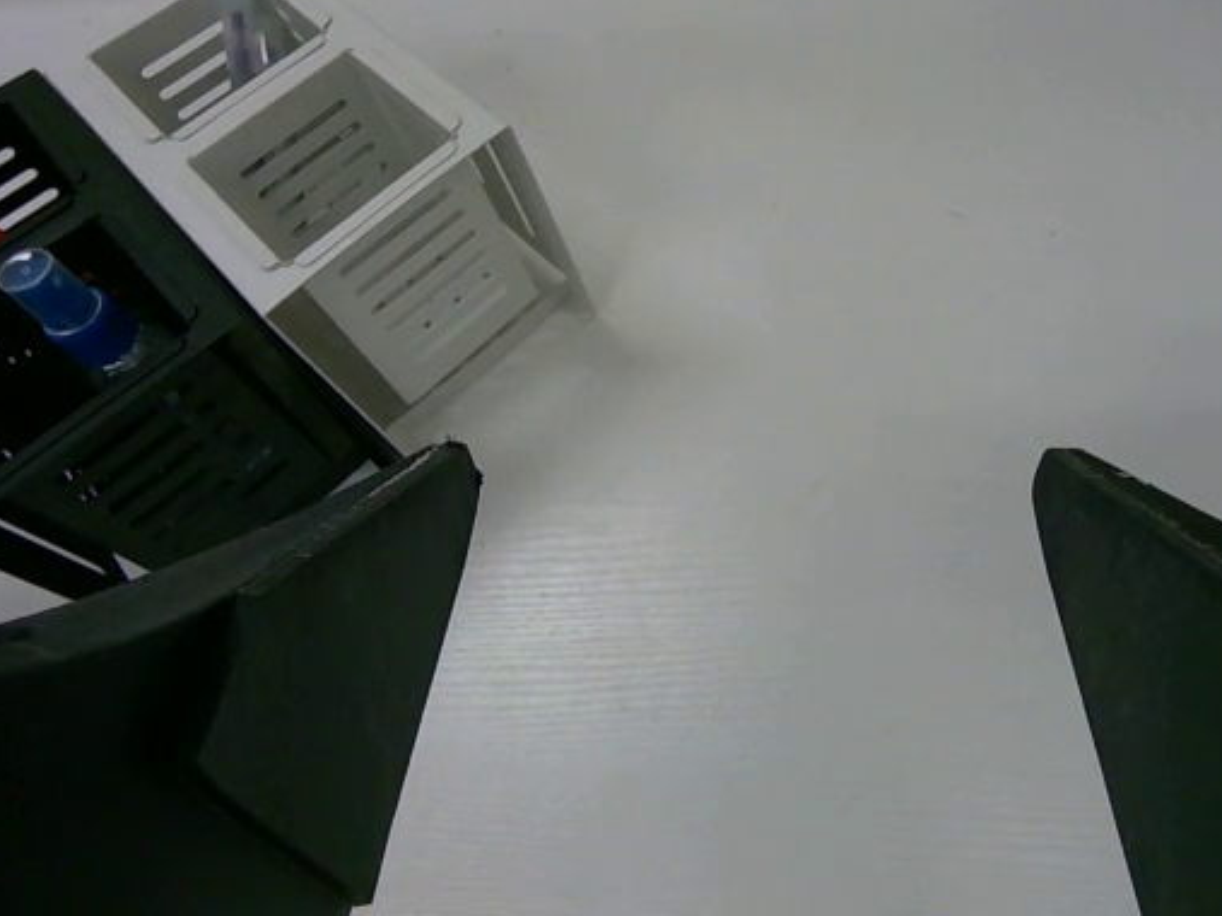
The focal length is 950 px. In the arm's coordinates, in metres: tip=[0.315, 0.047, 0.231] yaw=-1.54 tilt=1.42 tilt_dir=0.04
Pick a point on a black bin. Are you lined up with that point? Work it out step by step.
Black bin: at (131, 423)
Where the gripper would land, going straight down: (815, 733)
Error right in the picture ≈ -0.218 m
Error up in the picture ≈ 0.079 m
Picture right, in the arm's axes = (cos(yaw), sin(yaw)) = (cos(-1.54), sin(-1.54)) = (0.031, -1.000)
Picture up, in the arm's axes = (-sin(yaw), cos(yaw)) = (1.000, 0.031)
Move = error right × picture right + error up × picture up = -0.218 × (0.031, -1.000) + 0.079 × (1.000, 0.031) = (0.072, 0.220) m
Goal = tip + move = (0.315, 0.047) + (0.072, 0.220) = (0.387, 0.267) m
Length of the move = √(0.072² + 0.220²) = 0.231 m
Lined up (within 0.02 m)? 0.231 ≥ 0.02, so no
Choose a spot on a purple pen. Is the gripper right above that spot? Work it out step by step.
Purple pen: at (239, 25)
Where the gripper would land, going straight down: (815, 733)
Error right in the picture ≈ -0.239 m
Error up in the picture ≈ 0.275 m
Picture right, in the arm's axes = (cos(yaw), sin(yaw)) = (cos(-1.54), sin(-1.54)) = (0.031, -1.000)
Picture up, in the arm's axes = (-sin(yaw), cos(yaw)) = (1.000, 0.031)
Move = error right × picture right + error up × picture up = -0.239 × (0.031, -1.000) + 0.275 × (1.000, 0.031) = (0.268, 0.248) m
Goal = tip + move = (0.315, 0.047) + (0.268, 0.248) = (0.583, 0.295) m
Length of the move = √(0.268² + 0.248²) = 0.365 m
Lined up (within 0.02 m)? 0.365 ≥ 0.02, so no
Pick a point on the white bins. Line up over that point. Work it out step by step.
White bins: at (324, 150)
Where the gripper would land, going straight down: (815, 733)
Error right in the picture ≈ -0.191 m
Error up in the picture ≈ 0.211 m
Picture right, in the arm's axes = (cos(yaw), sin(yaw)) = (cos(-1.54), sin(-1.54)) = (0.031, -1.000)
Picture up, in the arm's axes = (-sin(yaw), cos(yaw)) = (1.000, 0.031)
Move = error right × picture right + error up × picture up = -0.191 × (0.031, -1.000) + 0.211 × (1.000, 0.031) = (0.205, 0.198) m
Goal = tip + move = (0.315, 0.047) + (0.205, 0.198) = (0.520, 0.245) m
Length of the move = √(0.205² + 0.198²) = 0.285 m
Already lined up (within 0.02 m)? 0.285 ≥ 0.02, so no
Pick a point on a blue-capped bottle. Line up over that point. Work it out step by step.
Blue-capped bottle: at (68, 319)
Where the gripper would land, going straight down: (815, 733)
Error right in the picture ≈ -0.233 m
Error up in the picture ≈ 0.105 m
Picture right, in the arm's axes = (cos(yaw), sin(yaw)) = (cos(-1.54), sin(-1.54)) = (0.031, -1.000)
Picture up, in the arm's axes = (-sin(yaw), cos(yaw)) = (1.000, 0.031)
Move = error right × picture right + error up × picture up = -0.233 × (0.031, -1.000) + 0.105 × (1.000, 0.031) = (0.098, 0.236) m
Goal = tip + move = (0.315, 0.047) + (0.098, 0.236) = (0.413, 0.283) m
Length of the move = √(0.098² + 0.236²) = 0.256 m
Already lined up (within 0.02 m)? 0.256 ≥ 0.02, so no
